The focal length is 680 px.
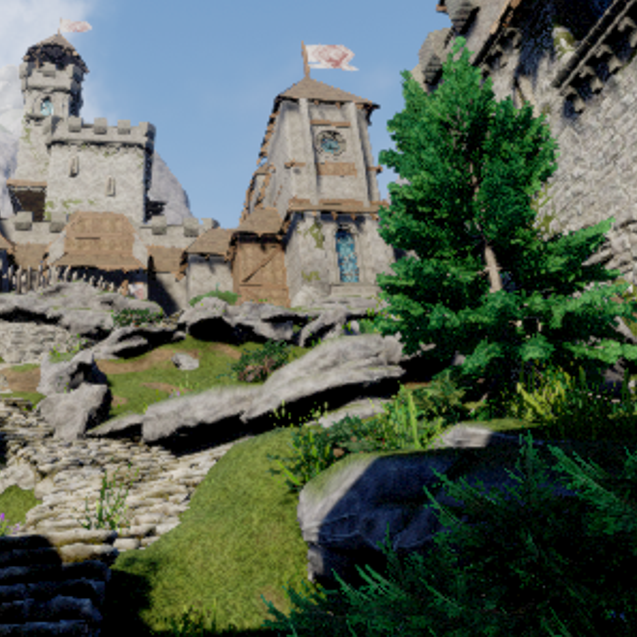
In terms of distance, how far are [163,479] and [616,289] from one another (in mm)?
8405

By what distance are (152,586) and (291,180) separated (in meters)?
37.0

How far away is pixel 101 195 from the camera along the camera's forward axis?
68.0m

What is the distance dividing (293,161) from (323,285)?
8820mm

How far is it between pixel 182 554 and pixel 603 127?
17.3m

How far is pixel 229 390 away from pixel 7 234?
1905 inches

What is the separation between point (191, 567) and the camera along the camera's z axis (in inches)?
345

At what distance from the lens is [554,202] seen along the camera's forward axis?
22556mm

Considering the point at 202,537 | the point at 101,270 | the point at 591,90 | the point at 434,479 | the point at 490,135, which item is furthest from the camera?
the point at 101,270

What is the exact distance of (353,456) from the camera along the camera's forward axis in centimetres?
802

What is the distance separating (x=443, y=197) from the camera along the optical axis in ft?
37.3

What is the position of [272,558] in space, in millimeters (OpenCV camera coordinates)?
(-620, 2928, 8916)

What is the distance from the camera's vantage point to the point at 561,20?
21906 millimetres

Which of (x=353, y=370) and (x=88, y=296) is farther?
(x=88, y=296)

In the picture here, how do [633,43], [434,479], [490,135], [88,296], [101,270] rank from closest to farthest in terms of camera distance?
[434,479]
[490,135]
[633,43]
[88,296]
[101,270]

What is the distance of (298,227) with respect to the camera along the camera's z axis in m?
41.6

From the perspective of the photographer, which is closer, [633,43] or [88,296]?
[633,43]

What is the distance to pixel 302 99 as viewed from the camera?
149ft

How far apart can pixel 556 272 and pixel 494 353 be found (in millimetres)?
2065

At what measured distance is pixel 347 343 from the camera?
55.6 feet

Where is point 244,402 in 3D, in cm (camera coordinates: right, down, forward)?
(-193, 204, 1754)

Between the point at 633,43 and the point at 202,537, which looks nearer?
the point at 202,537

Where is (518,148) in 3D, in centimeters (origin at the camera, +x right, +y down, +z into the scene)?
(329, -289, 1153)
